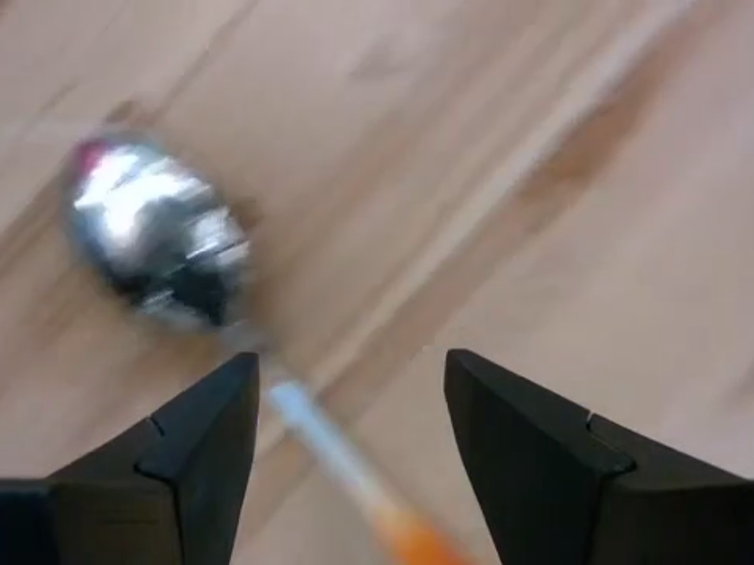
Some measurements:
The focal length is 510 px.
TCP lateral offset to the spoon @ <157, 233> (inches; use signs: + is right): -2
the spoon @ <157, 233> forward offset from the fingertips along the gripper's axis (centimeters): 2
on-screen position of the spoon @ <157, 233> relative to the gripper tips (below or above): above
